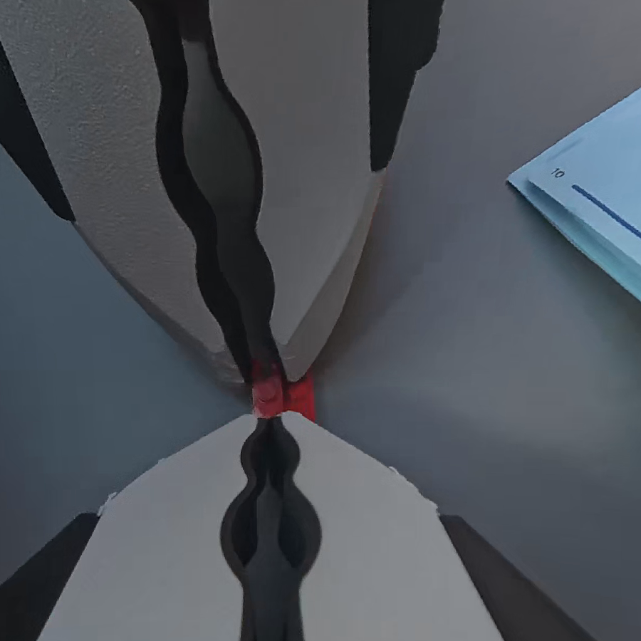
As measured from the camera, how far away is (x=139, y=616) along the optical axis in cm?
6.7

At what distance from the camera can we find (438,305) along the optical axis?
16.7 cm

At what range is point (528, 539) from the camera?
5.56 inches

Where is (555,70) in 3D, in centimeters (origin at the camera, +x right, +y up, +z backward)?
(6.6, 6.7, -19.5)

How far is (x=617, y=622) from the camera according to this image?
0.133m

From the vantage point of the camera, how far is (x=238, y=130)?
191 millimetres

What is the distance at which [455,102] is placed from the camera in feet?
0.631

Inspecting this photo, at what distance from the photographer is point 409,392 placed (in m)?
0.157

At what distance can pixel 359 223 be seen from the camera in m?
0.125

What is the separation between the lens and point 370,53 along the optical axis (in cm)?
11.2
